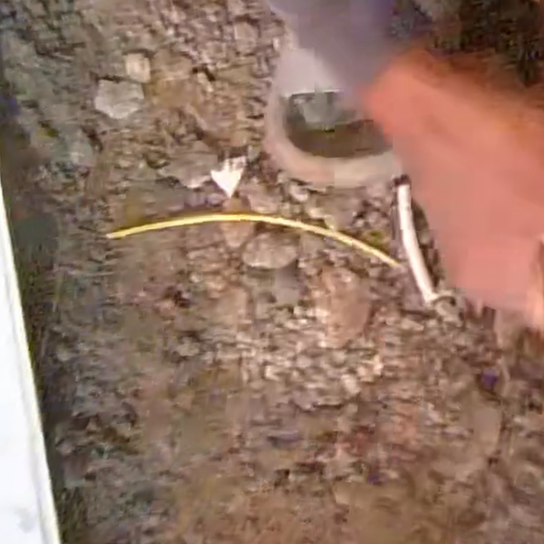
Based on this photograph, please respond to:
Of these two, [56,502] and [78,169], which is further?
[78,169]

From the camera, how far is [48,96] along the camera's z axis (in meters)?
0.476

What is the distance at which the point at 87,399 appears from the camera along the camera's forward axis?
1.413ft

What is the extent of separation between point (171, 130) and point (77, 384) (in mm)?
184

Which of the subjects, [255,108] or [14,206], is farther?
[255,108]

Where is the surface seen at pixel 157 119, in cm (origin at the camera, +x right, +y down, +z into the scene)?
(-8.1, -10.8, 49.6)

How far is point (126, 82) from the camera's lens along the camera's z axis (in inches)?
19.43

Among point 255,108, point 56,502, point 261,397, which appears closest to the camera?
point 56,502

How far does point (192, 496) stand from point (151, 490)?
24 mm

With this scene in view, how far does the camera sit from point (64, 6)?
0.503m

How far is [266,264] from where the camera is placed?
0.456 metres

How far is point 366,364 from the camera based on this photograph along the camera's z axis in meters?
0.443

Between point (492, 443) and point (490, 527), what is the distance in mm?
46

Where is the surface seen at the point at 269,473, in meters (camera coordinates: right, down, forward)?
(-0.002, 0.119, 0.434)

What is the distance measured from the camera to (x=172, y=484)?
43.1cm

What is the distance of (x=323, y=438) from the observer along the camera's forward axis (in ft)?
1.433

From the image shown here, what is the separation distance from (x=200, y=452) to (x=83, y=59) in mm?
278

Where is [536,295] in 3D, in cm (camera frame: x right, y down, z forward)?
(11.4, 1.0, 31.5)

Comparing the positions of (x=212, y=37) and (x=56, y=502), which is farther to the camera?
(x=212, y=37)

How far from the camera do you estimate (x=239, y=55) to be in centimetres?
50.2

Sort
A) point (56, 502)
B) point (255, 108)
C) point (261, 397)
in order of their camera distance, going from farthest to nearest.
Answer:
point (255, 108)
point (261, 397)
point (56, 502)

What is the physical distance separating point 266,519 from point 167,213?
20.0 centimetres

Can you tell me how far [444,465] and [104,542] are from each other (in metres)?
0.199
